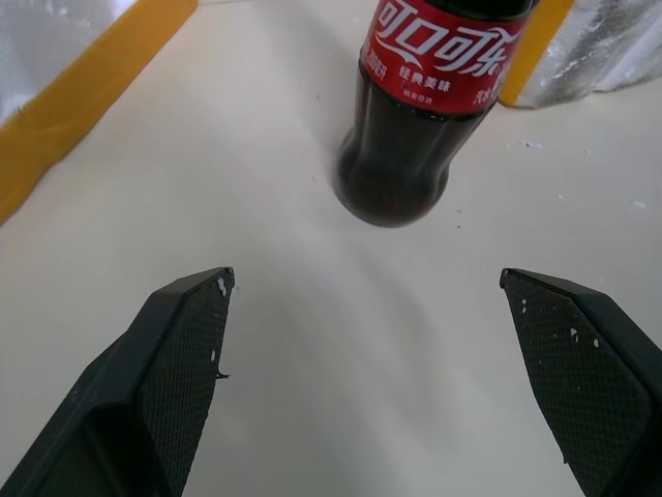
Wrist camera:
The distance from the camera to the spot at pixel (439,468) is 148 millimeters.
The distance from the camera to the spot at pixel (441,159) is 175 millimeters.
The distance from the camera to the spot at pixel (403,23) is 124 millimeters.
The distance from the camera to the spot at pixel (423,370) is 166 millimeters.
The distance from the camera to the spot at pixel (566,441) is 75 millimeters.
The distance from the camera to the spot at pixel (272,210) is 194 millimeters.
